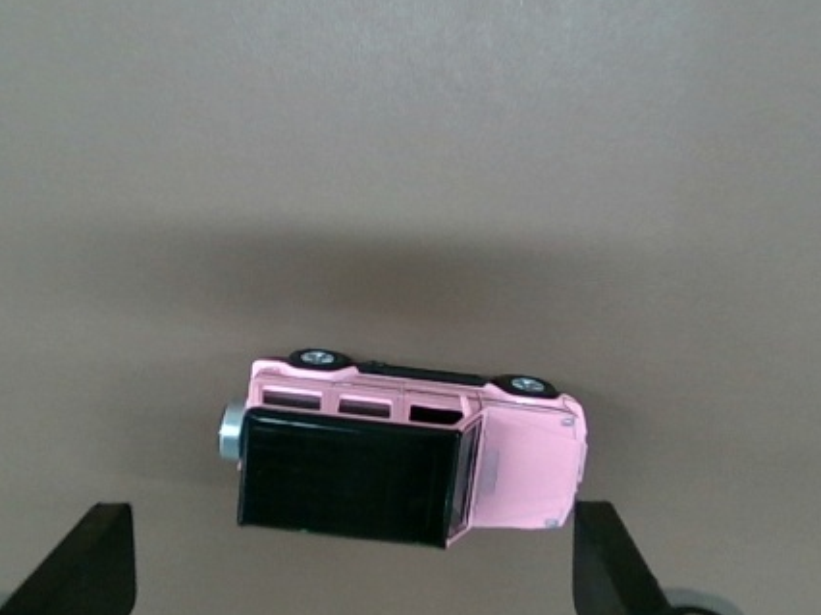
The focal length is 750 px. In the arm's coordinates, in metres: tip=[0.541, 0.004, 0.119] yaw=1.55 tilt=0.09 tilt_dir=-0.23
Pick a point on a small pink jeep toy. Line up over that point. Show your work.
Small pink jeep toy: pixel (369, 450)
Where the gripper would land: (382, 337)
Error right in the image ≈ -0.003 m
Error up in the image ≈ -0.023 m
Image right, in the arm's axes = (cos(yaw), sin(yaw)) = (cos(1.55), sin(1.55)) = (0.021, 1.000)
Image up, in the arm's axes = (-sin(yaw), cos(yaw)) = (-1.000, 0.021)
Move = error right × image right + error up × image up = -0.003 × (0.021, 1.000) + (-0.023) × (-1.000, 0.021) = (0.023, -0.003) m
New position = tip + move = (0.541, 0.004) + (0.023, -0.003) = (0.564, 0.001) m
Distance to move = √(0.023² + (-0.003)²) = 0.023 m
Lined up already (within 0.02 m)? 0.023 ≥ 0.02, so no
